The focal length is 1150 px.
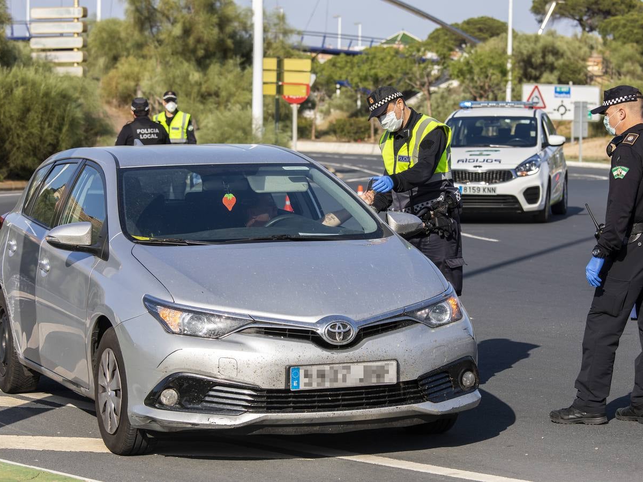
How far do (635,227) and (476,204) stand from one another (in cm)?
1295

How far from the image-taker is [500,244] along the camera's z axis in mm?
16186

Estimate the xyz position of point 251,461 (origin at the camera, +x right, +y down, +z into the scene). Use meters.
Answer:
(-0.33, 1.05, 5.44)

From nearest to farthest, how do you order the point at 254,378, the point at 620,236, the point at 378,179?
the point at 254,378
the point at 620,236
the point at 378,179

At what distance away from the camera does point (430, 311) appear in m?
5.52

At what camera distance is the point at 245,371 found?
16.8ft

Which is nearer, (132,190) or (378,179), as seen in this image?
(132,190)

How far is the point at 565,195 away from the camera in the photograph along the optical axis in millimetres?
21189

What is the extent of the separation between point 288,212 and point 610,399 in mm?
2294

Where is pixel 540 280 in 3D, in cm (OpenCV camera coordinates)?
(241, 43, 1263)

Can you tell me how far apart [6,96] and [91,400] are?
2200 cm

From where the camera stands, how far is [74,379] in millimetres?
6095

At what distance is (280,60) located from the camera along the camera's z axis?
2871cm

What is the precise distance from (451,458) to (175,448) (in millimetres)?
1363

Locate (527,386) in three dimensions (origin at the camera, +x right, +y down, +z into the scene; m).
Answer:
(1.31, 0.92, 7.28)

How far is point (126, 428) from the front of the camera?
17.7 feet

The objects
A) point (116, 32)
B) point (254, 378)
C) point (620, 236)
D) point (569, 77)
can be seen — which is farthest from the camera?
point (569, 77)

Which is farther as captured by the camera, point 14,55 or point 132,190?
point 14,55

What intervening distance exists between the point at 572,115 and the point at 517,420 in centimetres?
5281

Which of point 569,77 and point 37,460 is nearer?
point 37,460

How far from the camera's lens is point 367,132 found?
75793 mm

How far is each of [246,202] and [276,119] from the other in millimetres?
24029

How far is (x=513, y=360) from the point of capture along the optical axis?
8.20 m
